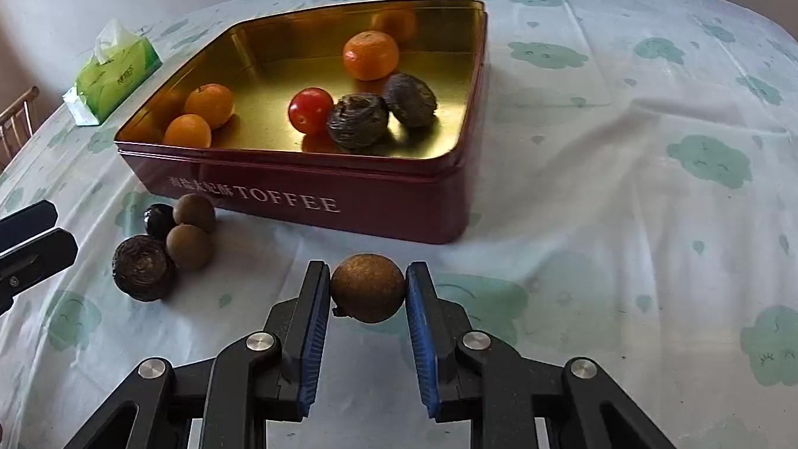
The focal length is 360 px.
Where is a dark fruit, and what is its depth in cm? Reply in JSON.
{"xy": [357, 121], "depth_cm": 20.5}
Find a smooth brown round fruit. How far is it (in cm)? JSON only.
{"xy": [367, 285], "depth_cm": 10.9}
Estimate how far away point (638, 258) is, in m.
0.127
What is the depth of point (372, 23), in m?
0.275
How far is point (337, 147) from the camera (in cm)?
22.3
